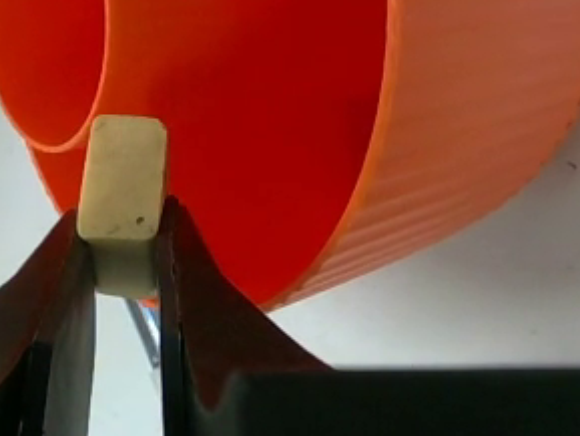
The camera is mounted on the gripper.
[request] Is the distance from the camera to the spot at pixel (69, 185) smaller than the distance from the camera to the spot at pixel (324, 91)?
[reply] nope
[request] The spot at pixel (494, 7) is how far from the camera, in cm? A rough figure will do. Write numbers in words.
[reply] fourteen centimetres
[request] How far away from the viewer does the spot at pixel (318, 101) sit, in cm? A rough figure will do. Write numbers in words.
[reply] nineteen centimetres
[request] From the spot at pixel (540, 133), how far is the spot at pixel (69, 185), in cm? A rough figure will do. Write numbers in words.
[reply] twelve centimetres
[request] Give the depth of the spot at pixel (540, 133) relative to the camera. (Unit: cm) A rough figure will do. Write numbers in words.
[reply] seventeen centimetres
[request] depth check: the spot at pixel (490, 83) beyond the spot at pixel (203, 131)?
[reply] nope
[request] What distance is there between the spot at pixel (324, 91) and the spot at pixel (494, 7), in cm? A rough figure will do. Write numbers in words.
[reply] five centimetres
